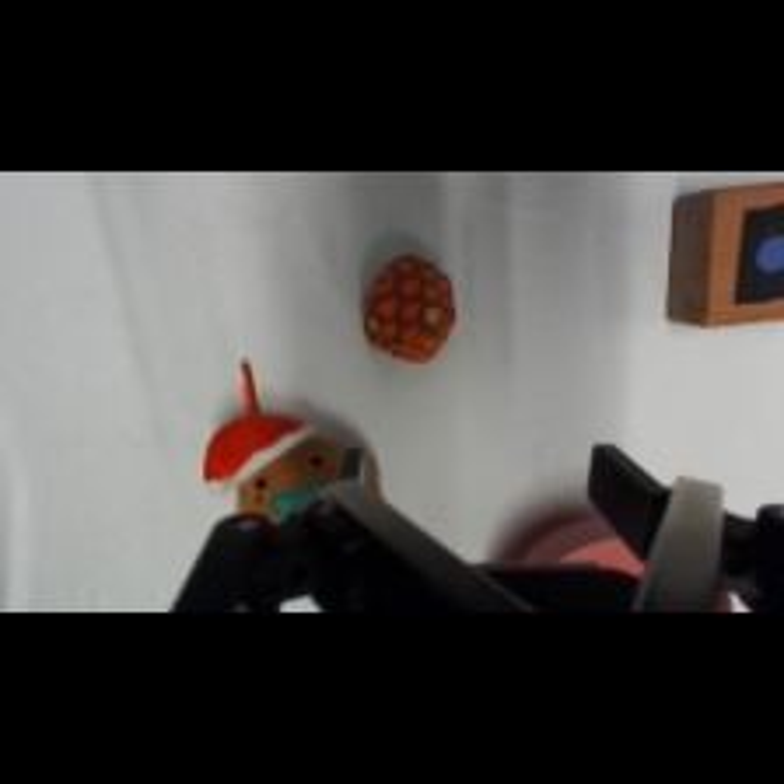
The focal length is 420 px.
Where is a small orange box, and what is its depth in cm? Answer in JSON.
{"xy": [726, 257], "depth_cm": 27.7}
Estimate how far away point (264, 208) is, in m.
0.294
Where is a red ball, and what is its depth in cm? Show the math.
Position in the image: (411, 309)
Endpoints: (386, 349), (435, 267)
Span in pixels = √((435 − 386)² + (349 − 267)²) = 96 px
Real span ≈ 5.9 cm
Distance = focal length × real span ÷ span in pixels = 420 × 5.9 ÷ 96 = 25.8 cm
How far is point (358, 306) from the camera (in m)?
0.312
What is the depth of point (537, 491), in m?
0.354
